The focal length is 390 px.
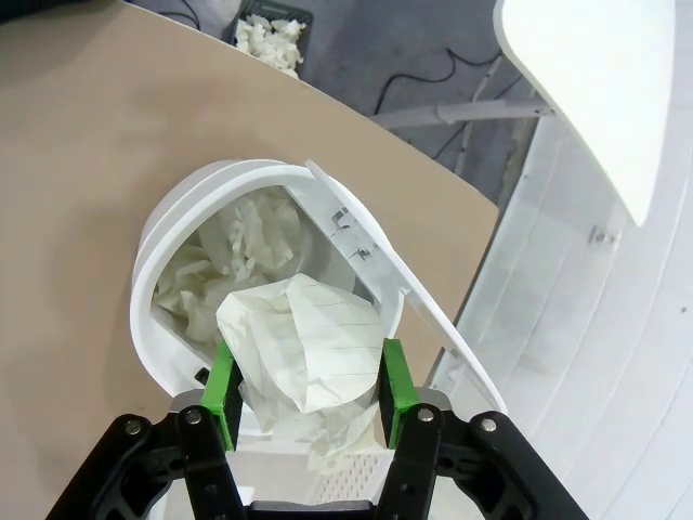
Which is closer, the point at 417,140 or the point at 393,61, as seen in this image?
the point at 393,61

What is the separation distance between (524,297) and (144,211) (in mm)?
1447

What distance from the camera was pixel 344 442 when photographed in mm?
133

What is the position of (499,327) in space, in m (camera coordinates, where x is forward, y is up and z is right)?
(1.476, -0.228, 0.605)

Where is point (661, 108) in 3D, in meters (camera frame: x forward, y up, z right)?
(0.644, 0.373, 0.725)

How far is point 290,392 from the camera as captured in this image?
0.113 meters

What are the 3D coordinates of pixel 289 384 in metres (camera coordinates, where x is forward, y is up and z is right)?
(0.114, -0.034, -0.017)

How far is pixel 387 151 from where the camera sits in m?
0.337

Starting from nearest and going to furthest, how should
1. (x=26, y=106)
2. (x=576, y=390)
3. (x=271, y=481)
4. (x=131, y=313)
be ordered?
(x=131, y=313) → (x=26, y=106) → (x=271, y=481) → (x=576, y=390)

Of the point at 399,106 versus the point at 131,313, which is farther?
the point at 399,106

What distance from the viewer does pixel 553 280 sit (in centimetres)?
134.8

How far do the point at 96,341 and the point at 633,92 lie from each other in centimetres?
88.5

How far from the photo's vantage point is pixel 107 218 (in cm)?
24.7

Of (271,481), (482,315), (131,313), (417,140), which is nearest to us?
(131,313)

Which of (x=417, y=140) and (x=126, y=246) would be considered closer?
(x=126, y=246)

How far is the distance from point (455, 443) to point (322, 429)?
0.163ft

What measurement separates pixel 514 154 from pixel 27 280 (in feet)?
6.042

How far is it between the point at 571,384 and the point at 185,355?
134.4cm

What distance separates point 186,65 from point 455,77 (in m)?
1.405

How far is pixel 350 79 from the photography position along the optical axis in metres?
1.198

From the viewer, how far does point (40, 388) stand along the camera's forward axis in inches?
9.73

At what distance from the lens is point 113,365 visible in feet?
0.904

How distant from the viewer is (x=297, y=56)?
1035 mm
